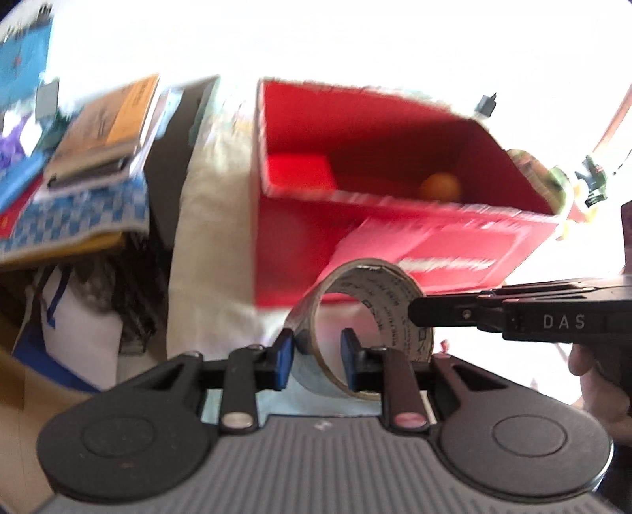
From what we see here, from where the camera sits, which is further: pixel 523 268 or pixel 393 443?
pixel 523 268

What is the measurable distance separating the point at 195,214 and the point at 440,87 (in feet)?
2.530

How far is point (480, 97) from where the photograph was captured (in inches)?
24.04

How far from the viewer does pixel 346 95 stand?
0.290 meters

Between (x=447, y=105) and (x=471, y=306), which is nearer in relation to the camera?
(x=471, y=306)

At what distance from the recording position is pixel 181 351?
0.708 ft

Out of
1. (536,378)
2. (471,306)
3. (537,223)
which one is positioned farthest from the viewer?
(536,378)

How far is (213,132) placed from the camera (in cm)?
39.9

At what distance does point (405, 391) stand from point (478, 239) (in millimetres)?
196

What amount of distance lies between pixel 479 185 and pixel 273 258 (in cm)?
30.4

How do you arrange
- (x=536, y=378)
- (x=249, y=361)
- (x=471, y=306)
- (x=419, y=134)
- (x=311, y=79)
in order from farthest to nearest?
(x=311, y=79), (x=419, y=134), (x=536, y=378), (x=471, y=306), (x=249, y=361)

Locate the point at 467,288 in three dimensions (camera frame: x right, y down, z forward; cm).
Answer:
(16.4, 2.9, 31.5)

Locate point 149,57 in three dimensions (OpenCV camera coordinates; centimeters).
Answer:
(-40.2, -46.6, 45.2)

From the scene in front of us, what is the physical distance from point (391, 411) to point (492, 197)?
0.353 metres

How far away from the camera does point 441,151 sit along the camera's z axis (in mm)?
376

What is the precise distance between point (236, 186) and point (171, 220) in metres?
0.612

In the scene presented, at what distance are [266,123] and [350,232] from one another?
0.196m

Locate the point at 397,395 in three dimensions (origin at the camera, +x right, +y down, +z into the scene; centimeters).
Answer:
(1.9, 3.5, 7.2)

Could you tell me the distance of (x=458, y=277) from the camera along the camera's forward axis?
0.933ft

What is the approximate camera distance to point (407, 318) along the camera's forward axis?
18.0cm

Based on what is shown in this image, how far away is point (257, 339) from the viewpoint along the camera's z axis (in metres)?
0.237

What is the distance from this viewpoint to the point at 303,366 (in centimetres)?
14.6

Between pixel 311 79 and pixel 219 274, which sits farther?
pixel 311 79
